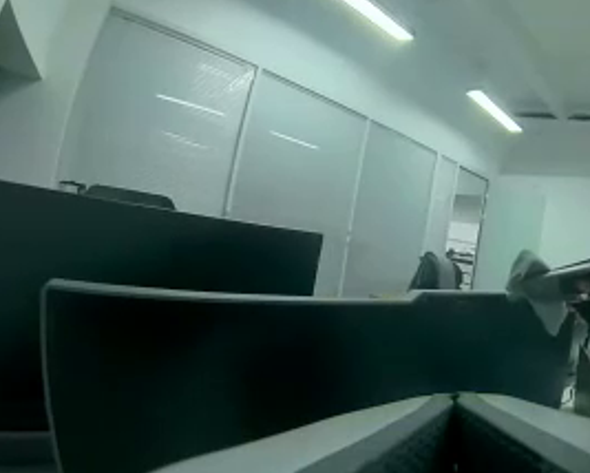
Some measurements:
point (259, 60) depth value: 2.729 meters
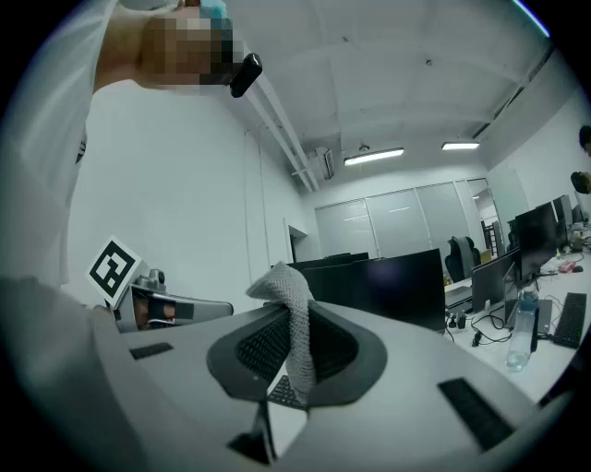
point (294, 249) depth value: 3.243 meters
